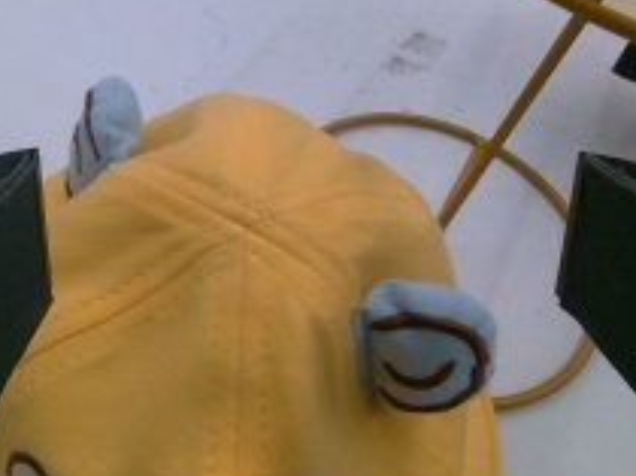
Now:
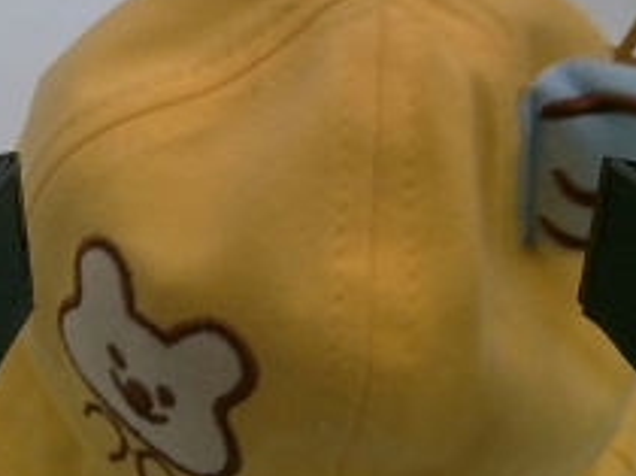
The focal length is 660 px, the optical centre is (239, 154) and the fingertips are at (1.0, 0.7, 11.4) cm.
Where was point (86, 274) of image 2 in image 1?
out of view
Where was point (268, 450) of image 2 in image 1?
out of view
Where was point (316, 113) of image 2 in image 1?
[193, 352]
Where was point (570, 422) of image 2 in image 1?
out of view
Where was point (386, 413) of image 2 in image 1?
out of view
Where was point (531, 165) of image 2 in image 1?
[367, 358]
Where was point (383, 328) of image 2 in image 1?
out of view
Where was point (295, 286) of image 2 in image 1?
out of view
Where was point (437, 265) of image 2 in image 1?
out of view
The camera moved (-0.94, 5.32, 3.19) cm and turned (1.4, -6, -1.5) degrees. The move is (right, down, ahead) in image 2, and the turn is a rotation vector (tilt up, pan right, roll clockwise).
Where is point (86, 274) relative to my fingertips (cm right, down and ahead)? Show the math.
Same point in image 1: out of view, so can't triangulate
Depth by eye ≈ 10.2 cm
Right of the camera = (x - centre x) · depth / focal length = (86 - 239) · 10.2 / 660 = -2.4 cm
Down from the camera = (y - centre y) · depth / focal length = (274 - 154) · 10.2 / 660 = 1.9 cm
Offset = (right, down, depth) - fingertips = (-2.4, 1.9, 10.2) - (1.0, 0.7, 11.4) = (-3.4, 1.2, -1.2) cm
Would the fingertips close on that exact spot? maybe
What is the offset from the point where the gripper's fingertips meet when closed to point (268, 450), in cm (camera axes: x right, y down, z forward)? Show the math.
Same point in image 1: out of view, so can't triangulate
Depth by eye ≈ 10.9 cm
Right of the camera = (x - centre x) · depth / focal length = (268 - 239) · 10.9 / 660 = 0.5 cm
Down from the camera = (y - centre y) · depth / focal length = (450 - 154) · 10.9 / 660 = 4.9 cm
Offset = (right, down, depth) - fingertips = (0.5, 4.9, 10.9) - (1.0, 0.7, 11.4) = (-0.5, 4.2, -0.5) cm
Would the fingertips close on that exact spot? no
